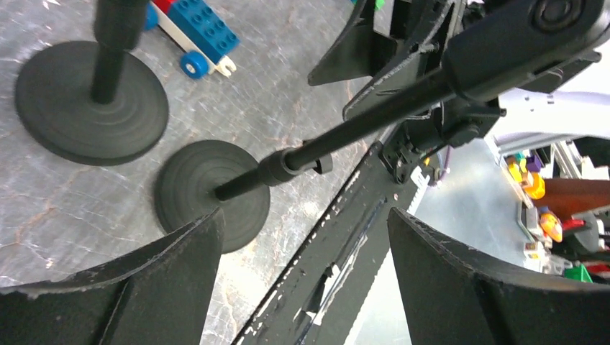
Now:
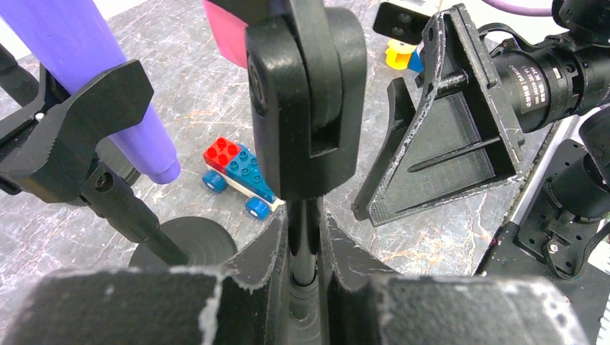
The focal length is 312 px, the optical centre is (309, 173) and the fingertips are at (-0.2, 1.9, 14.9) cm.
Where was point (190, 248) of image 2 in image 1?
[122, 82]
